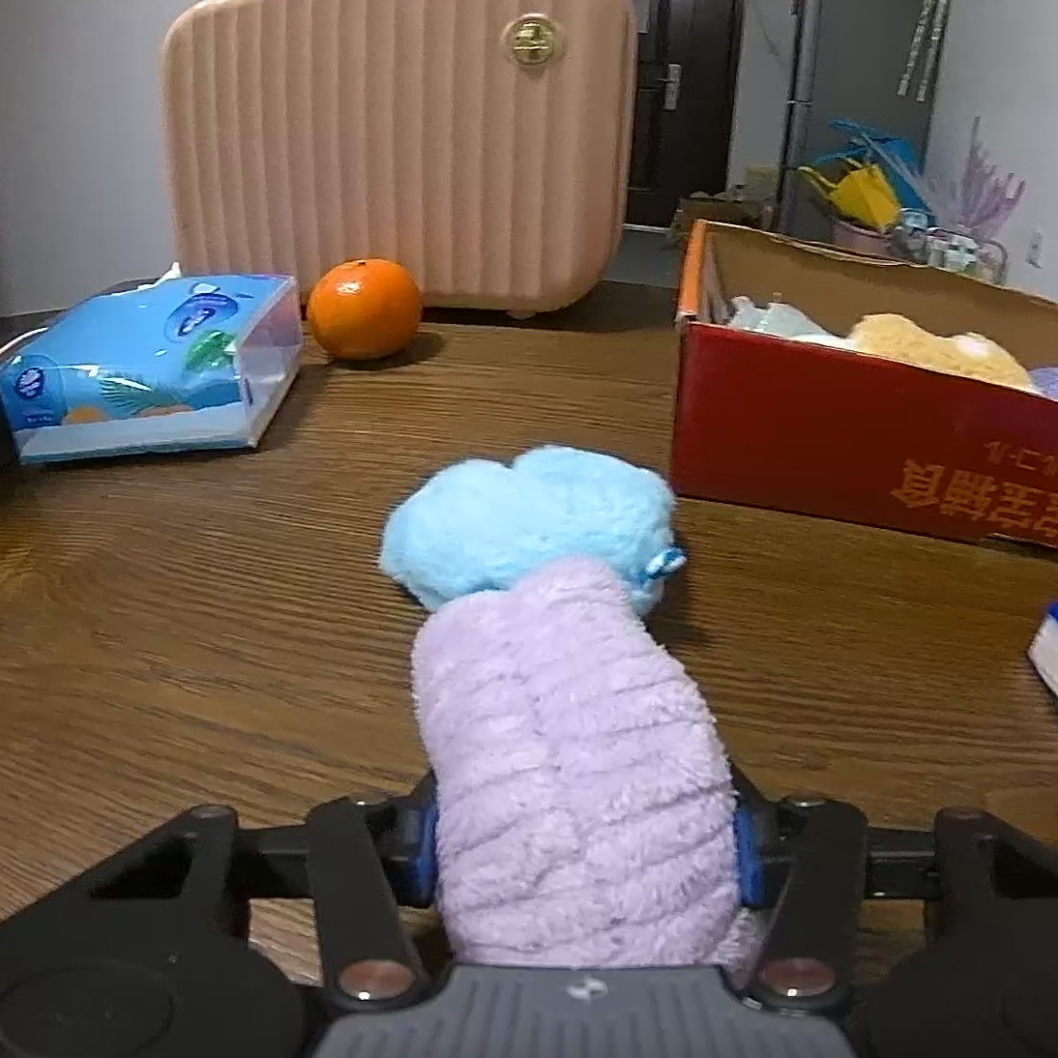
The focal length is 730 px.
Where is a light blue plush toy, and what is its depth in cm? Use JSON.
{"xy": [520, 523], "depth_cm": 19.4}
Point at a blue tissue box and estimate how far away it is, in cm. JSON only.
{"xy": [148, 379], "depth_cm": 25.5}
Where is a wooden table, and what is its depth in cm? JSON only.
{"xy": [109, 641], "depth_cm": 19.6}
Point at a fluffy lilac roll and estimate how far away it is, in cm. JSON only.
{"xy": [570, 767], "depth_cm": 10.9}
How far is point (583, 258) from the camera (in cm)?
39.0
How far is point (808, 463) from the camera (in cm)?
25.5
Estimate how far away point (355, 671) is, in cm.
19.6
